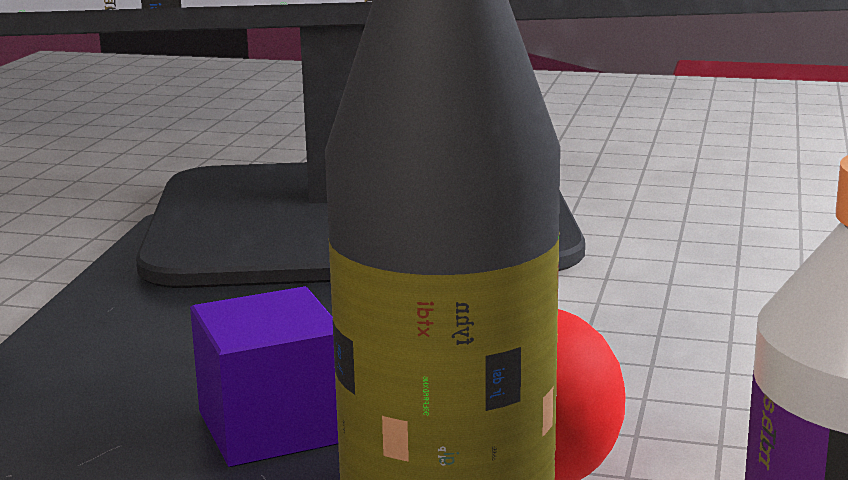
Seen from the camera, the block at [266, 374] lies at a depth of 0.444 m.
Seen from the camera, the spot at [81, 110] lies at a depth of 0.938 m.
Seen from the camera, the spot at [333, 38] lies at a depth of 0.661 m.
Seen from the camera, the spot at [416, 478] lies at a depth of 0.329 m.
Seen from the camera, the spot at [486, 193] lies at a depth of 0.303 m.
